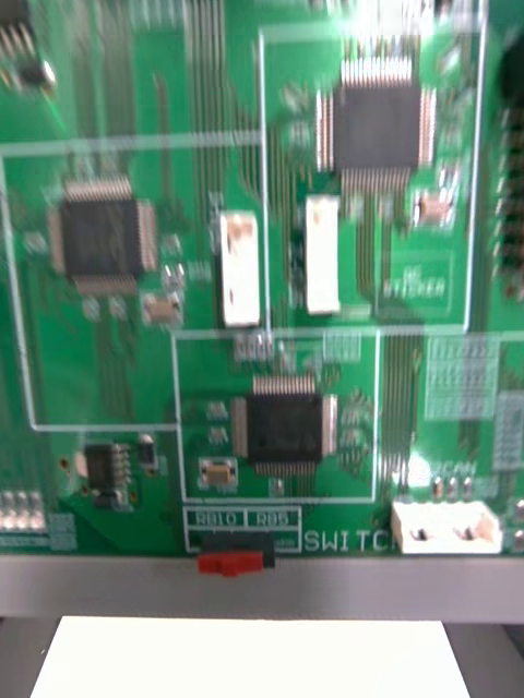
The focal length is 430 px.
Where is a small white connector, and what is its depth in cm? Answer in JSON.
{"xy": [449, 528], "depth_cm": 5.5}
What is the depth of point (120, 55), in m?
0.050
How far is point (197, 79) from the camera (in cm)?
5.0
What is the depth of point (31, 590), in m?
0.065
